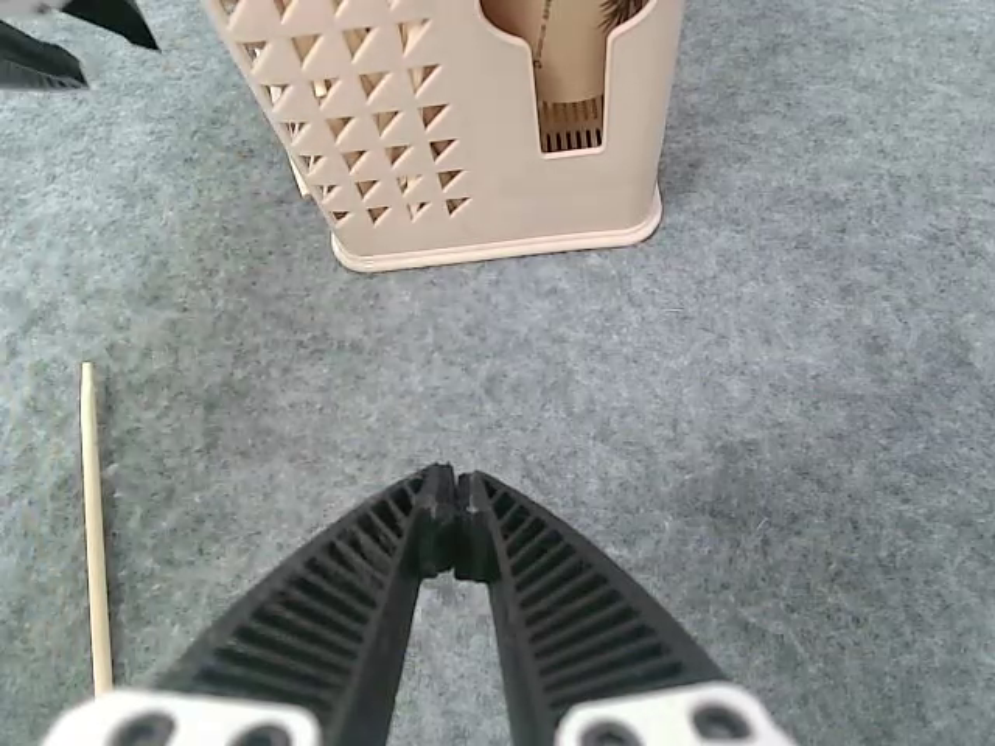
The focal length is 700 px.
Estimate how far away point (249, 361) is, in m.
0.292
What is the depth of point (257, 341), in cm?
29.6
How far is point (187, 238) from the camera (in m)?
0.326
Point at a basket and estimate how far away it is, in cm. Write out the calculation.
Location: (498, 156)
Edge pixels: (279, 135), (663, 135)
Span in the image = 663 − 279 = 384 px
Real span ≈ 13.5 cm
Depth = focal length × real span / span in the image = 700 × 13.5 / 384 = 24.6 cm
